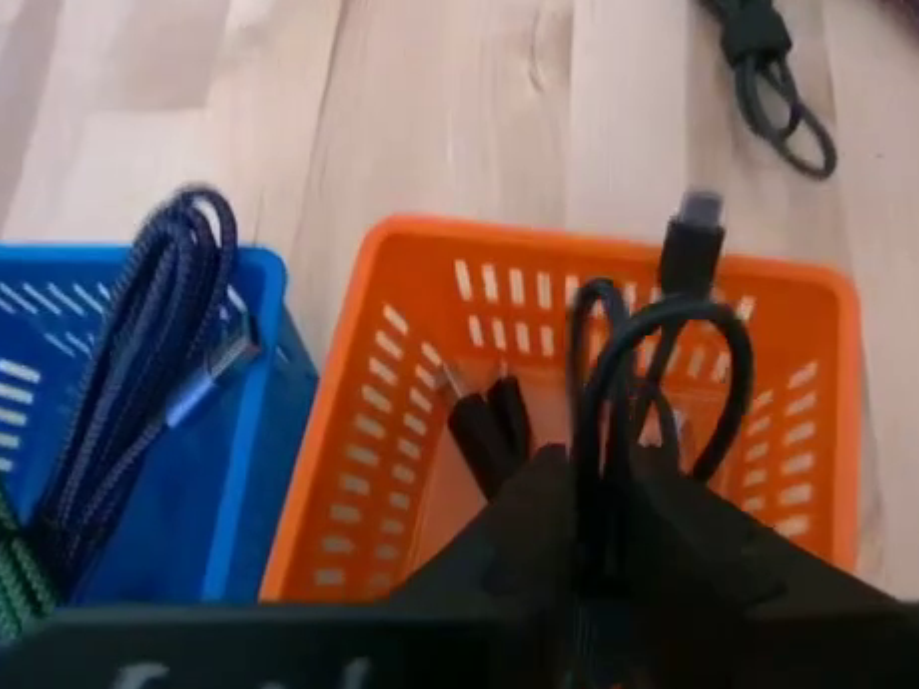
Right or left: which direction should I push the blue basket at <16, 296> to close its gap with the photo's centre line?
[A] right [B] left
[A] right
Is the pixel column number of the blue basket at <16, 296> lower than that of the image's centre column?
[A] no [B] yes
[B] yes
